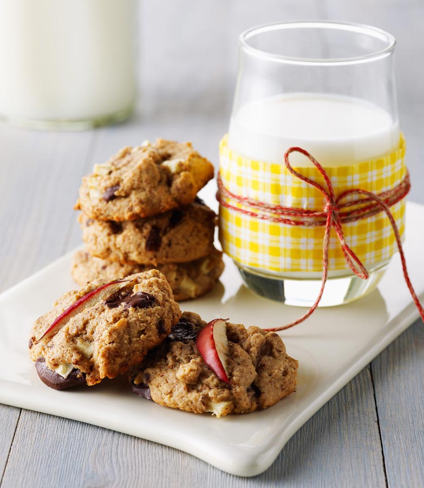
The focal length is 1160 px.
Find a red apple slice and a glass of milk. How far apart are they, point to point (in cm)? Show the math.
Red apple slice: pixel (84, 305), depth ≈ 40.8 cm
Glass of milk: pixel (316, 119), depth ≈ 44.3 cm
Gap across the image ≈ 10.9 cm
Depth gap = 44.3 − 40.8 = 3.5 cm
Distance = √(gap across the image² + depth gap²) = √(10.9² + 3.5²) = 11.4 cm
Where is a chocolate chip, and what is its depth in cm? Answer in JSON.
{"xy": [130, 300], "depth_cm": 40.3}
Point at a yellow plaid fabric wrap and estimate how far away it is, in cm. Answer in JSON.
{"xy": [304, 195], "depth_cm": 44.1}
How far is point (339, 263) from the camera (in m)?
0.451
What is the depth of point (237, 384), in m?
0.389
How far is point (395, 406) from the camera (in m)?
0.411
